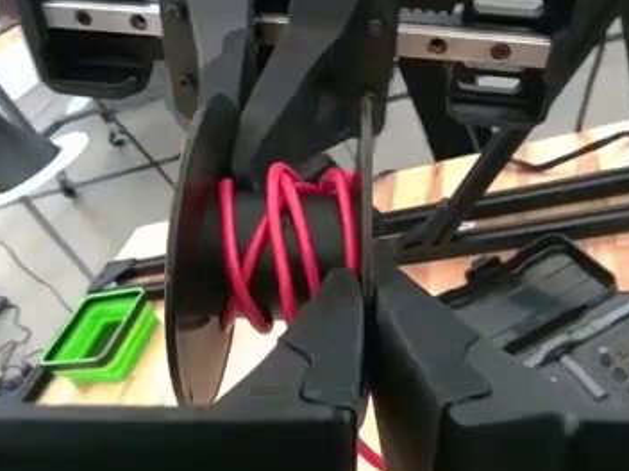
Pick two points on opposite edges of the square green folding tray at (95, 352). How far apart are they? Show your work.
Real size: about 13.4 cm
Edges: (74, 381), (140, 288)
Size in the image = sqrt((140 - 74)^2 + (381 - 288)^2) = 114 px
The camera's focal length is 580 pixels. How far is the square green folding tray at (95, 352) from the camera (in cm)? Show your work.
Distance = focal length * real size / size in the image = 580 * 13.4 / 114 = 68.2 cm
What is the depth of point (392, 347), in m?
0.08
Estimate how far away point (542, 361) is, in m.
0.44
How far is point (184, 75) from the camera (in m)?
0.19
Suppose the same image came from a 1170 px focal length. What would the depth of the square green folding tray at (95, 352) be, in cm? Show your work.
Distance = focal length * real size / size in the image = 1170 * 13.4 / 114 = 137.5 cm
